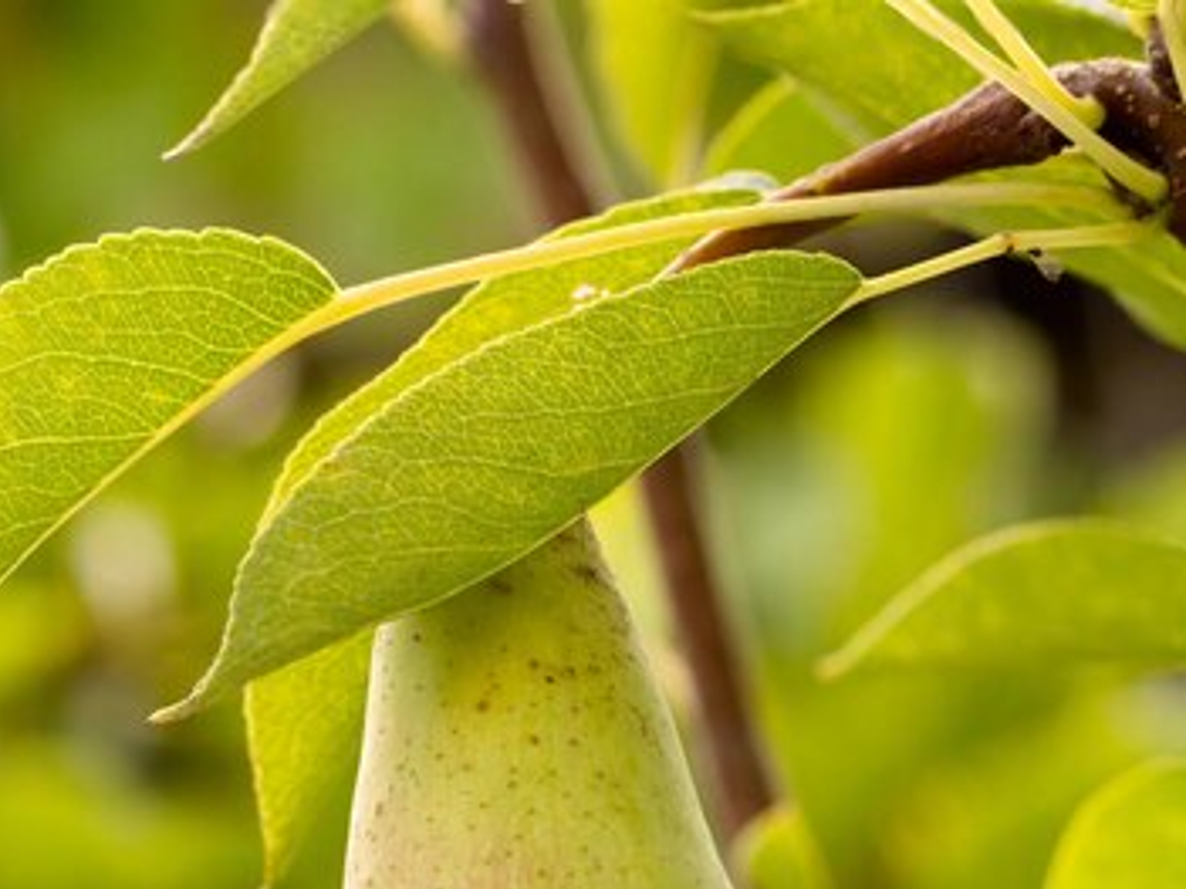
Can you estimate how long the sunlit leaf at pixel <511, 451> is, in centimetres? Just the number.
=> 6.3
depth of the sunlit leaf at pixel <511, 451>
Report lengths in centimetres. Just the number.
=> 43.8
